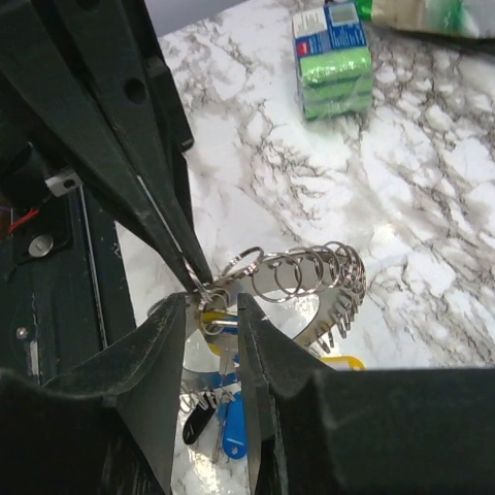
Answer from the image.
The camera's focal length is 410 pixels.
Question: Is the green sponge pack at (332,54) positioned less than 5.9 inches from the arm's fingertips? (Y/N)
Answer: N

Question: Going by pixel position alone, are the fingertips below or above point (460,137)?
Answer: below

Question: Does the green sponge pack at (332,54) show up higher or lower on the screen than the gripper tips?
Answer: higher

